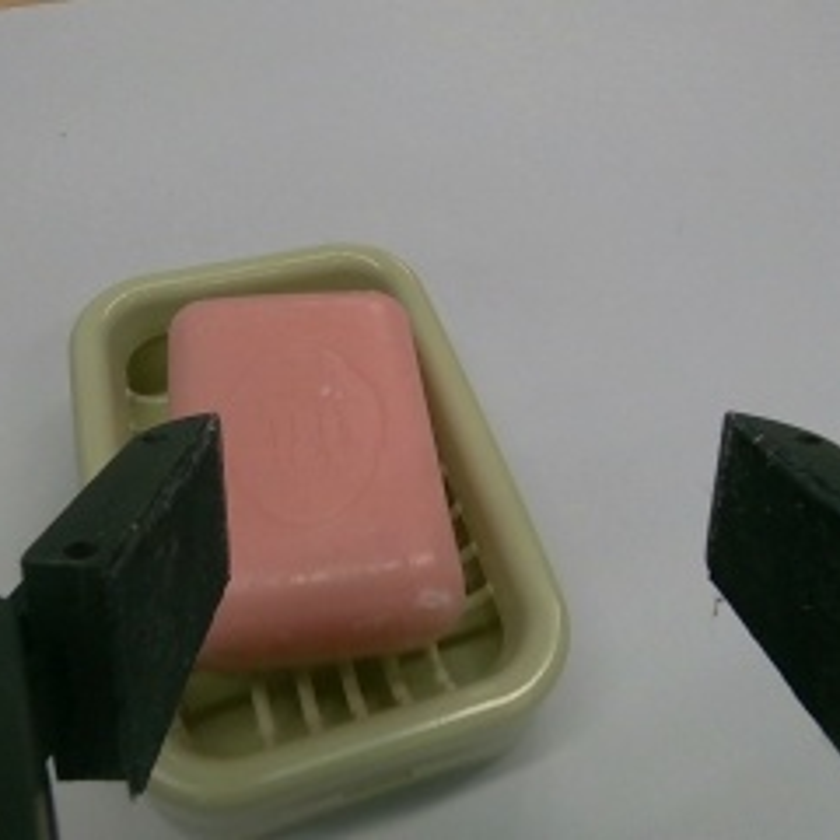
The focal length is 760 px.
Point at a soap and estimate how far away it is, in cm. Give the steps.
Position in the image: (292, 362)
Endpoints: (293, 297), (336, 658)
Span in pixels = √((336 - 293)² + (658 - 297)²) = 364 px
Actual span ≈ 7.7 cm
Depth = focal length · actual span / span in pixels = 760 · 7.7 / 364 = 16.1 cm
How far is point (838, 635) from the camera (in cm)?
7.7
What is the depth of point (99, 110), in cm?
27.6
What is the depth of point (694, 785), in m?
0.159
